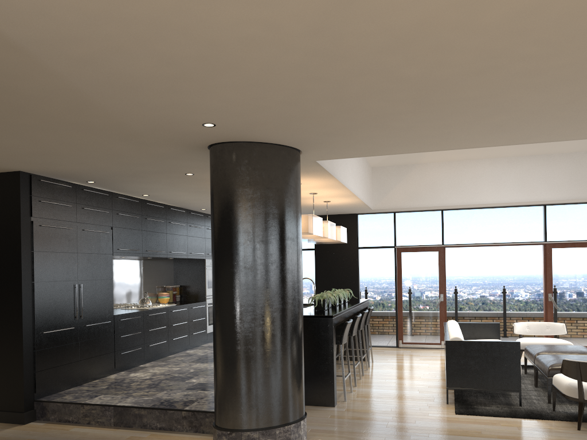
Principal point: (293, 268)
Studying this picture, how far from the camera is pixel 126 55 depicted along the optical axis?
262 cm

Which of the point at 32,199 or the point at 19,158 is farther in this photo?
the point at 32,199

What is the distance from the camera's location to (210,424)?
500cm

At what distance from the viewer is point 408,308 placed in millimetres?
10080

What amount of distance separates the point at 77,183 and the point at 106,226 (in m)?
0.73

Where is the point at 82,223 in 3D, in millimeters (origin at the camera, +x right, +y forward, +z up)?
(-2663, 6397, 573)

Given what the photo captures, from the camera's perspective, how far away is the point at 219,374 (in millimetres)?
4469

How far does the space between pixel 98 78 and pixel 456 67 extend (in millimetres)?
2044

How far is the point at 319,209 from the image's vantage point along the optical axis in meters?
9.62

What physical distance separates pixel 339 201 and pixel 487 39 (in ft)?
19.7

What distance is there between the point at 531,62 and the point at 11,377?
18.5 ft

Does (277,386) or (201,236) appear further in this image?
(201,236)

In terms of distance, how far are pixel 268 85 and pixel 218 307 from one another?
208 cm

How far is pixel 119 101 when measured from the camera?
3.31 m

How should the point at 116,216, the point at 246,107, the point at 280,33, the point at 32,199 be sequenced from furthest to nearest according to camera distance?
the point at 116,216
the point at 32,199
the point at 246,107
the point at 280,33

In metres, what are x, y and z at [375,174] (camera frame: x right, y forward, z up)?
(1.58, 9.72, 1.81)

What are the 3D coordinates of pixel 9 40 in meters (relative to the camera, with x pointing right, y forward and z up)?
(-1.37, 2.43, 1.09)

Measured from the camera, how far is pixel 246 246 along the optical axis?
4414 mm

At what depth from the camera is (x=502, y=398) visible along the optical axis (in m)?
6.07

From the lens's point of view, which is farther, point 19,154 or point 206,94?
point 19,154

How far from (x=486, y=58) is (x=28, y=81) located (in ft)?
8.53

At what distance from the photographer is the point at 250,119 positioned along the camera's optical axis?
3770 mm

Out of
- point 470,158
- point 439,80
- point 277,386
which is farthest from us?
point 470,158
